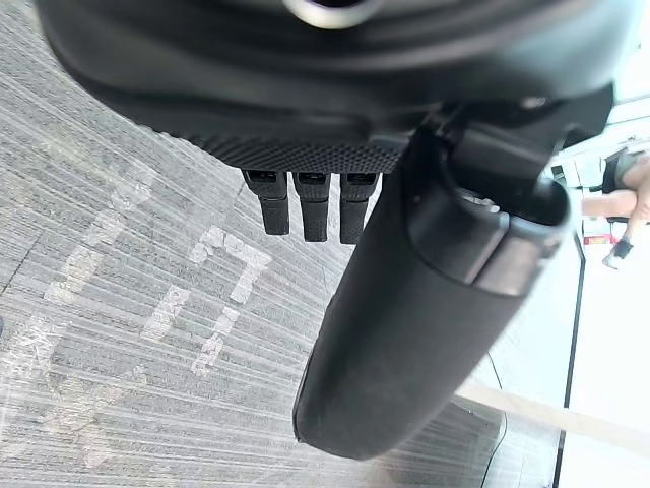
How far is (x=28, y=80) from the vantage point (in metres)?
0.429

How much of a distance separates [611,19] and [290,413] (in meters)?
0.860

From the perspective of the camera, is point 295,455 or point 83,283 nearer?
point 83,283

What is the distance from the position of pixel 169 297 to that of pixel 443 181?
636 millimetres

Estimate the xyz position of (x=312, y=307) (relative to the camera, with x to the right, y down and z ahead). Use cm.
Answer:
(-7.4, 13.1, 80.9)

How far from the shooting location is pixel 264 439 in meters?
0.721

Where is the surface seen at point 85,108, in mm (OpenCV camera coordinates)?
(-406, -239, 481)

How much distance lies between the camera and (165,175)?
565 millimetres

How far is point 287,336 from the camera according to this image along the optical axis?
0.759 m

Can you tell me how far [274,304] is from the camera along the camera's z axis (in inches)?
28.87

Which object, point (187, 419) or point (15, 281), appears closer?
point (15, 281)

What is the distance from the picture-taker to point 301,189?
135 millimetres

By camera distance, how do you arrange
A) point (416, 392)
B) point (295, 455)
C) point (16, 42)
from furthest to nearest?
point (295, 455) → point (16, 42) → point (416, 392)

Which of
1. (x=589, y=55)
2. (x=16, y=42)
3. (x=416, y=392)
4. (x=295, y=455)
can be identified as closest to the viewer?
(x=589, y=55)

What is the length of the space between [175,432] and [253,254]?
38.2 centimetres

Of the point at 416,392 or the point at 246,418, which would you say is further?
the point at 246,418

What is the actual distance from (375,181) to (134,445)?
26.83 inches

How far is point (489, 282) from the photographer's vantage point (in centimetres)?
4.8

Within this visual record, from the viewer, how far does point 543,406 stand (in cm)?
85.8

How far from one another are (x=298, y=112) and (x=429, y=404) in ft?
0.200

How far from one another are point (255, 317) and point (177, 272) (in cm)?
19.7

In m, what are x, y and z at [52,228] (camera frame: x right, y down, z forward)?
(-0.439, -0.046, 0.460)

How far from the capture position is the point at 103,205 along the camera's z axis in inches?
19.80
